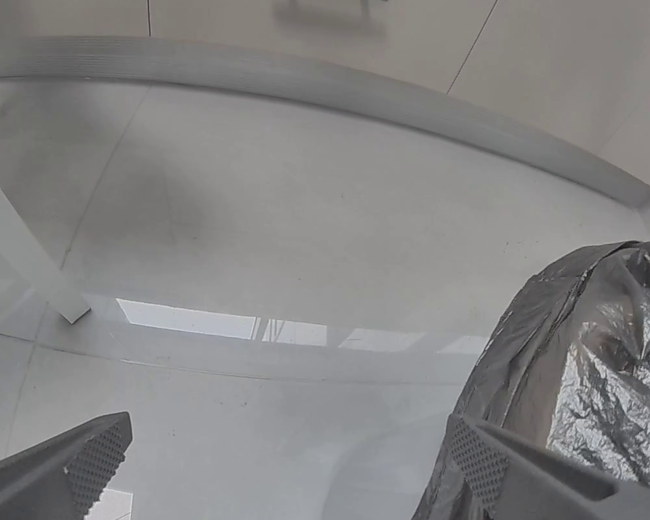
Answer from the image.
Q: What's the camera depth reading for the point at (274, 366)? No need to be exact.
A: 316 mm
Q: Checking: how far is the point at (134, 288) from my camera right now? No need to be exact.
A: 312 mm
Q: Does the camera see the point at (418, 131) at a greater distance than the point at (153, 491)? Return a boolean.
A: true
